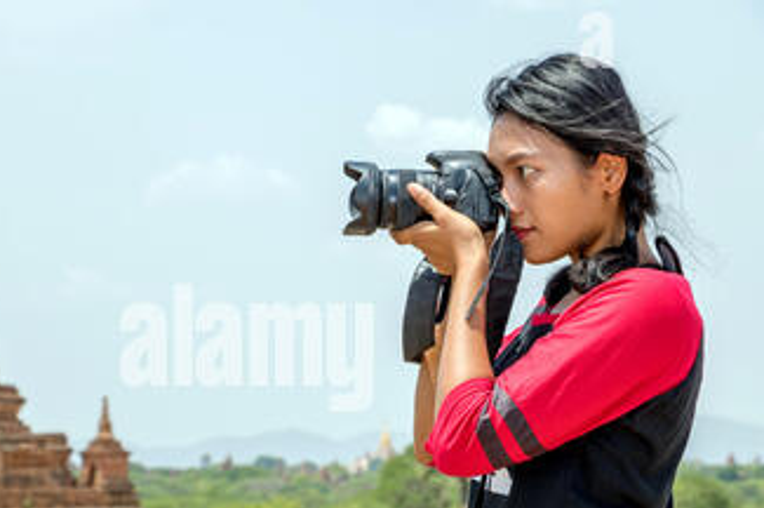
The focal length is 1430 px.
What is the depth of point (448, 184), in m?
2.496
